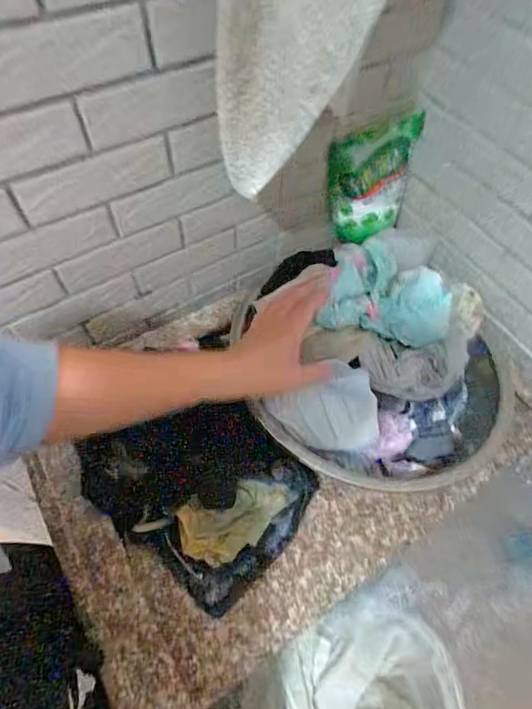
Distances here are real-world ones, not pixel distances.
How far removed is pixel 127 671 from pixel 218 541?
146mm

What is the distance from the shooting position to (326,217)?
0.653 metres

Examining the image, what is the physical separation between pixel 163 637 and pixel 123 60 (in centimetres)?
53.7

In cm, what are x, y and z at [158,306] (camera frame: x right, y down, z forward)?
(-14.9, -6.7, 58.9)

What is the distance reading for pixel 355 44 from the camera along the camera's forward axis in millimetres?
317

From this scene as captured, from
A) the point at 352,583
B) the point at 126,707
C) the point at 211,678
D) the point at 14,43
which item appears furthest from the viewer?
the point at 352,583

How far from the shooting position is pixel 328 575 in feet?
1.578

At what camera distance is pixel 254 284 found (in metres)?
0.688

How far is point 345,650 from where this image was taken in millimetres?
514

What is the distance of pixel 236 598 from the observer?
0.455m

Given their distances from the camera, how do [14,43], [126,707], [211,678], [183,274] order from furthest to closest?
[183,274]
[211,678]
[126,707]
[14,43]

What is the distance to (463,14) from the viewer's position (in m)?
0.475

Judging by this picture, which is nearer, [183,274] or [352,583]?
[352,583]

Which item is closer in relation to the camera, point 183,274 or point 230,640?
point 230,640

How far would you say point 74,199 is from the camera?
40.4cm

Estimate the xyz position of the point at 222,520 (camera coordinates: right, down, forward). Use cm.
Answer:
(-5.1, 19.7, 48.9)

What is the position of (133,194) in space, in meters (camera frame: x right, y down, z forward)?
(-0.137, -0.164, 0.439)

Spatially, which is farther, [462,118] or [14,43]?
[462,118]

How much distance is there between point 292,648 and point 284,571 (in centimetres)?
11.7

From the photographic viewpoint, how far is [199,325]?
0.613 meters

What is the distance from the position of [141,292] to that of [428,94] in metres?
0.458

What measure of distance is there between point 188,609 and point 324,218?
1.828 ft

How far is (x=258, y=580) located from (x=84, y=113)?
49.2 centimetres
